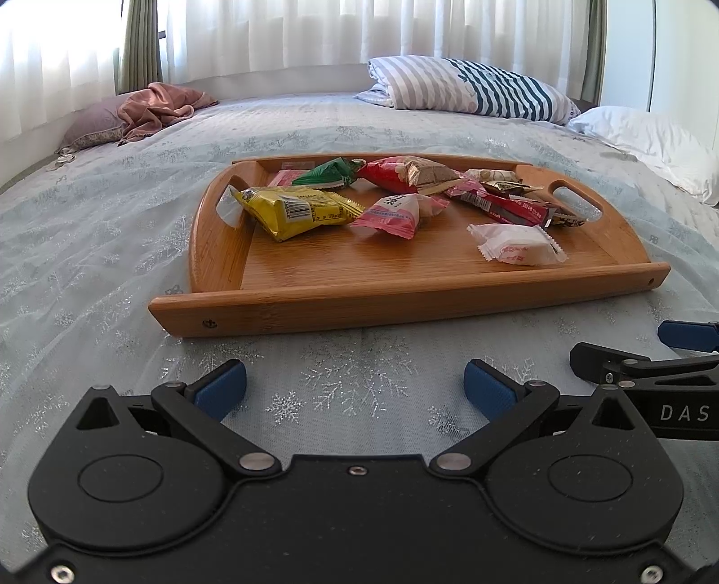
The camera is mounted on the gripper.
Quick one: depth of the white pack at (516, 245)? 20.4 centimeters
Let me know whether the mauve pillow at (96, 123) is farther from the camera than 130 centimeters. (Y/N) N
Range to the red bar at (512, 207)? 25.3 centimeters
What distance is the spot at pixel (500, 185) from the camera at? 30.7 centimeters
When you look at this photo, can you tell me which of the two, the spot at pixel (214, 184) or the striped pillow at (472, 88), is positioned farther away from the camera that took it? the striped pillow at (472, 88)
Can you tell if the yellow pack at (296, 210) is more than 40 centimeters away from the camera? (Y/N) N
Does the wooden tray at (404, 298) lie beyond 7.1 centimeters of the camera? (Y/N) Y
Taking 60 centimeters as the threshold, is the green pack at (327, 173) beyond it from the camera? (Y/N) N
